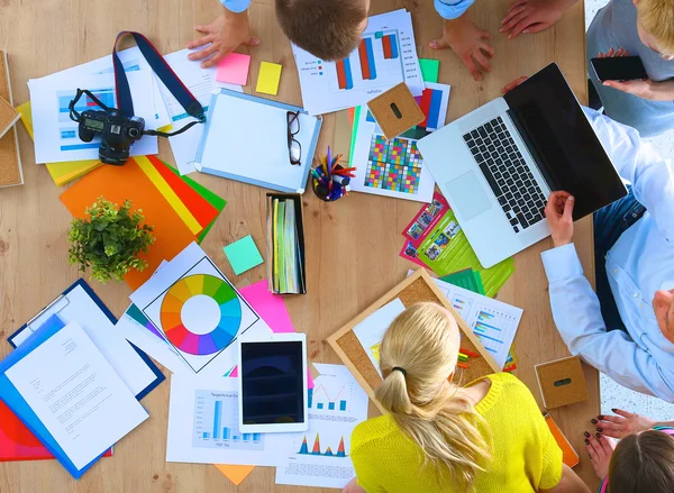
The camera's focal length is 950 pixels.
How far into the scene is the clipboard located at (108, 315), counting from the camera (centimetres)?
228.1 centimetres
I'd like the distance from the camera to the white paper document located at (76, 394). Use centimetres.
226.0 centimetres
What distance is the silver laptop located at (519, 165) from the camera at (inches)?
89.3 inches
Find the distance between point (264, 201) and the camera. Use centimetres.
230.0 centimetres
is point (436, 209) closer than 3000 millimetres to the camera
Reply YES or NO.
YES
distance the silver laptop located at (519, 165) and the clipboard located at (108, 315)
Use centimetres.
105.0 centimetres
